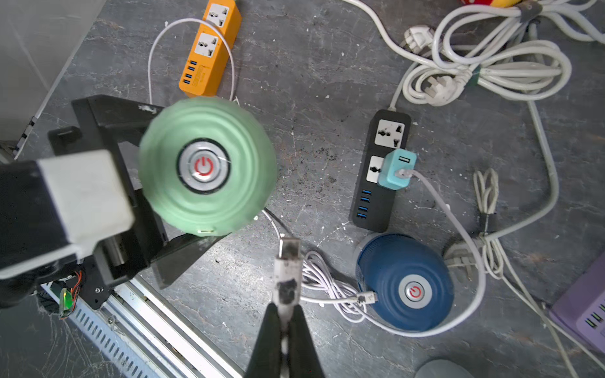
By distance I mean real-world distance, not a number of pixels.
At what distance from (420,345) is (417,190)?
0.20 m

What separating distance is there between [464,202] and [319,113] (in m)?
0.24

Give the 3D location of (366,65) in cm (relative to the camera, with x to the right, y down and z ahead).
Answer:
(9.9, -18.2, 35.3)

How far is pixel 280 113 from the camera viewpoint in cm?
35.9

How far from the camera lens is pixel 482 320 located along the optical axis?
1.033ft

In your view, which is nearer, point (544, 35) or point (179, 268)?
point (179, 268)

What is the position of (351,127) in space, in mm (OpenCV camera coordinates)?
(74, -90, 348)

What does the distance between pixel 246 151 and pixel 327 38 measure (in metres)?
0.33

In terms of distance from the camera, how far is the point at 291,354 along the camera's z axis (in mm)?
67

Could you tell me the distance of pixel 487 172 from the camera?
314 millimetres

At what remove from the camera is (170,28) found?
1.279ft

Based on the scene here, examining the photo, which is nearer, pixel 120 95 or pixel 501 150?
pixel 501 150

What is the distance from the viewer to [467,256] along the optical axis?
0.30 meters

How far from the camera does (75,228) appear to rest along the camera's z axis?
7.2 cm

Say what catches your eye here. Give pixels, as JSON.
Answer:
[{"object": "white USB cable plug", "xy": [287, 263]}, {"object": "black power strip", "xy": [381, 169]}]

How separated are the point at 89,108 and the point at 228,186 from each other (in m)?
0.11

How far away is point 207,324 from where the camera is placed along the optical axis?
0.34 meters
